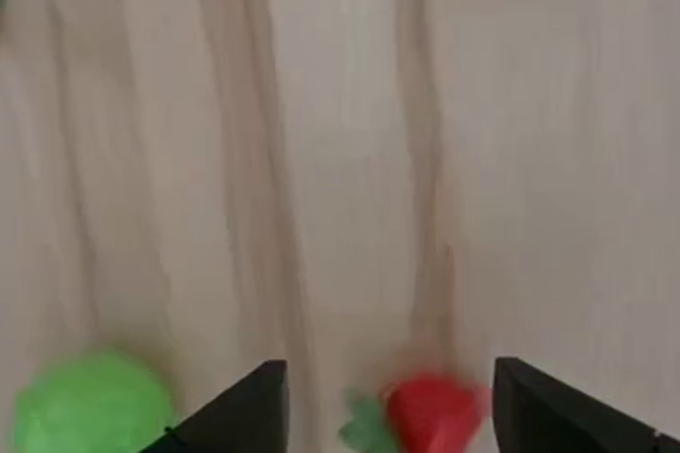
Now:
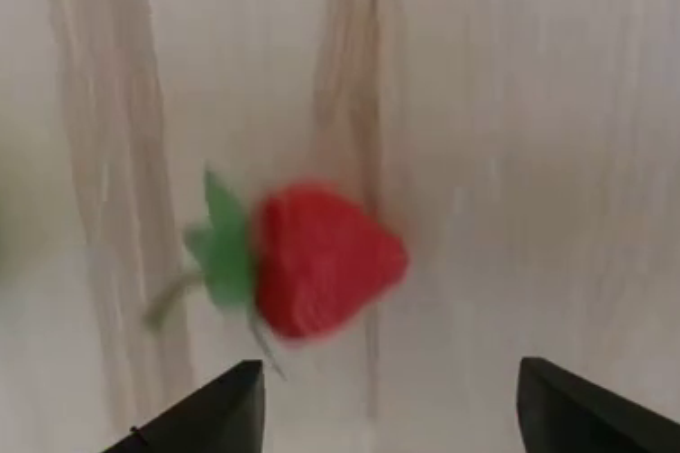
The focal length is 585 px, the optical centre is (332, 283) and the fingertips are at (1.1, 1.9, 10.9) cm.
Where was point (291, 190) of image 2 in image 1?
[406, 382]
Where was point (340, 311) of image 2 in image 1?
out of view
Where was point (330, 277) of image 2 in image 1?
[444, 433]
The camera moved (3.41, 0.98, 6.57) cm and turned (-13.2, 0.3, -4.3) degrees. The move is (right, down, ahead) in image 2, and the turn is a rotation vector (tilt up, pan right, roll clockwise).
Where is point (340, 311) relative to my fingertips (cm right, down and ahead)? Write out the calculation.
Same point in image 1: out of view, so can't triangulate
Estimated depth: about 11.8 cm
Right of the camera = (x - centre x) * depth / focal length = (340 - 332) * 11.8 / 585 = 0.2 cm
Down from the camera = (y - centre y) * depth / focal length = (311 - 283) * 11.8 / 585 = 0.6 cm
From the fingertips = (right, down, depth) - fingertips = (0.2, 0.6, 11.8) - (1.1, 1.9, 10.9) = (-0.9, -1.3, 0.9) cm
If I closed now, would that point be between the fingertips? maybe
